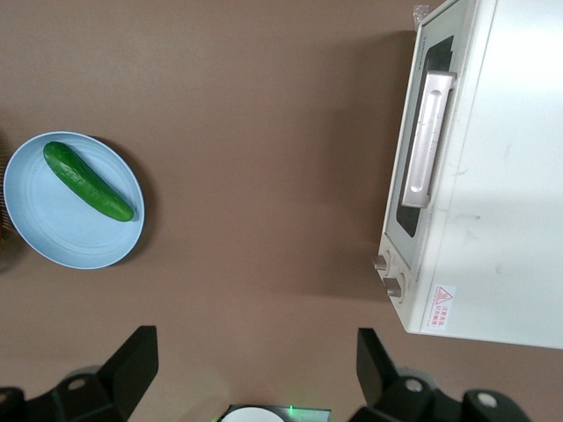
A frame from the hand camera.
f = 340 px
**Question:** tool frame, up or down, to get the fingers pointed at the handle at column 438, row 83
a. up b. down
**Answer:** a

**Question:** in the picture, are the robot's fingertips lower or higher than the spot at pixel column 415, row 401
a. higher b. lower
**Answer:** a

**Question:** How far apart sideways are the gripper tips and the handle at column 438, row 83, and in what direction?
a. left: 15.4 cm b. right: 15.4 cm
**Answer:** b

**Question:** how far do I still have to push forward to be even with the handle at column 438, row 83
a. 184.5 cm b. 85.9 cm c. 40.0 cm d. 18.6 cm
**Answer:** d

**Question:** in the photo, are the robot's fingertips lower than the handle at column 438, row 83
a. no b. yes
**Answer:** b

